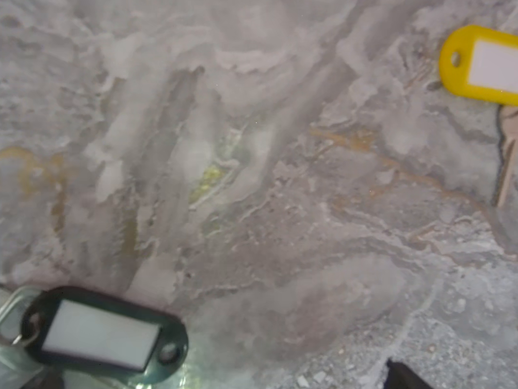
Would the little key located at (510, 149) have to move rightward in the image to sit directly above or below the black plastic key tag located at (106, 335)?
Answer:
no
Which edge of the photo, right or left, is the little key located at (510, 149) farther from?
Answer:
left
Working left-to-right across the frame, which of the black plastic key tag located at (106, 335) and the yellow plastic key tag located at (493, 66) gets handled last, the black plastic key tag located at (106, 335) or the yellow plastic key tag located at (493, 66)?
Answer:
the yellow plastic key tag
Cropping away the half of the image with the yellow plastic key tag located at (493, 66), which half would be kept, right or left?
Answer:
left
